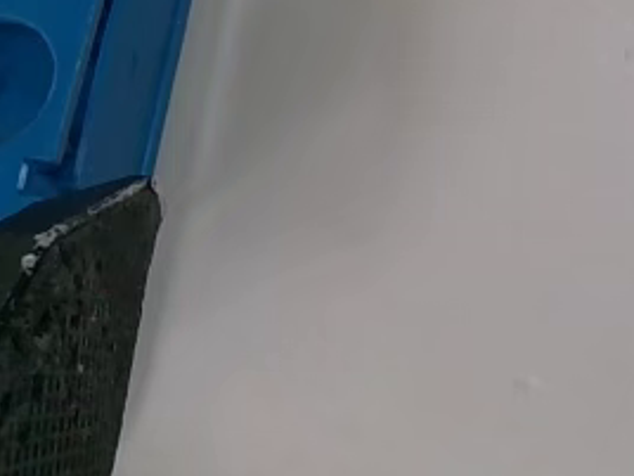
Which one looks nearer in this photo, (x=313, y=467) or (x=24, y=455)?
(x=24, y=455)

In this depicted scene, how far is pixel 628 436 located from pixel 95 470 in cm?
12.1

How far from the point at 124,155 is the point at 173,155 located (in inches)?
0.66

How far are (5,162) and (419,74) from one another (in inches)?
3.60

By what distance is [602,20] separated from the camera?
0.675ft

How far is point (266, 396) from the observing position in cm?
19.2

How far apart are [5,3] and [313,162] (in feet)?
0.23

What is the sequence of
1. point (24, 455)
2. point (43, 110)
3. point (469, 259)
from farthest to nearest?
point (469, 259) → point (43, 110) → point (24, 455)

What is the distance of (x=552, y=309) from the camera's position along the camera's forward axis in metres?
0.19

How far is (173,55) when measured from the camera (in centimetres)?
21.5

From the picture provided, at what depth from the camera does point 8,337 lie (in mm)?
70

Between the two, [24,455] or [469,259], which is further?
[469,259]

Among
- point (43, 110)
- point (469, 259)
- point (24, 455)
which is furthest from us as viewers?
point (469, 259)

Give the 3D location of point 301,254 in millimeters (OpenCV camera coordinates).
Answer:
(-3, 3, 200)

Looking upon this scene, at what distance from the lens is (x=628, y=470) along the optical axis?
0.573 feet

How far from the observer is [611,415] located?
179 millimetres

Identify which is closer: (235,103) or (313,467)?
(313,467)

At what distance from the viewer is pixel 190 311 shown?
0.20 m

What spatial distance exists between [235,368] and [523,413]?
0.06 metres

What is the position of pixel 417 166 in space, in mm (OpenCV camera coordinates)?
(22, -16, 202)

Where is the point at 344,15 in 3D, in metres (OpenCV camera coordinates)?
(0.006, -0.053, 0.217)

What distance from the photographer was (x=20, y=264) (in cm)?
7.5

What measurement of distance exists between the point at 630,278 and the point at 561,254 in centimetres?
1.4
